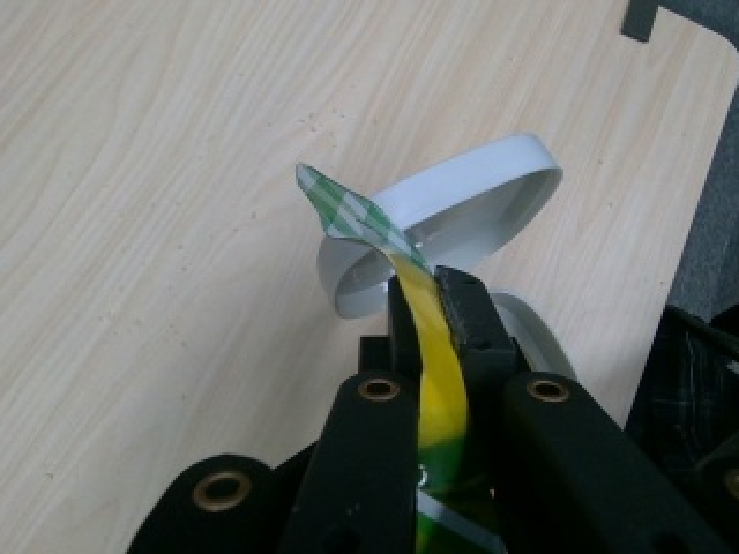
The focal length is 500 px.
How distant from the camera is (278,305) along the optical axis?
0.961 ft

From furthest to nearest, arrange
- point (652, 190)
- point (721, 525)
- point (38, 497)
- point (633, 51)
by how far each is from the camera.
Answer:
point (633, 51)
point (652, 190)
point (38, 497)
point (721, 525)

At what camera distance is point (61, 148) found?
31.0cm

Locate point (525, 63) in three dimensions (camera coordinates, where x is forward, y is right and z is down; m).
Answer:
(0.348, 0.110, -0.151)

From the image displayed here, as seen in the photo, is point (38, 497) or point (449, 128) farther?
point (449, 128)

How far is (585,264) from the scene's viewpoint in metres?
0.313

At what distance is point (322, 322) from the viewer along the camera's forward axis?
29.3 cm

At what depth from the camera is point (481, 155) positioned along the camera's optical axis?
0.124 meters

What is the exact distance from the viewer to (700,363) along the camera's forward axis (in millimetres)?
384

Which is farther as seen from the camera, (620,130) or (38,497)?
(620,130)

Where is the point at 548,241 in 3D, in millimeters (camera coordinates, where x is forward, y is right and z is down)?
(315, 114, -23)

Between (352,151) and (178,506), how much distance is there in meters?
0.286

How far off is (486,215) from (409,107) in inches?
7.36

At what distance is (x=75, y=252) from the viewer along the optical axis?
0.964 ft

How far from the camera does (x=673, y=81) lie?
35.3 centimetres

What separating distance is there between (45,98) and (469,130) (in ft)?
0.884

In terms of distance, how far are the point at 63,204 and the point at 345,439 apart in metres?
0.304
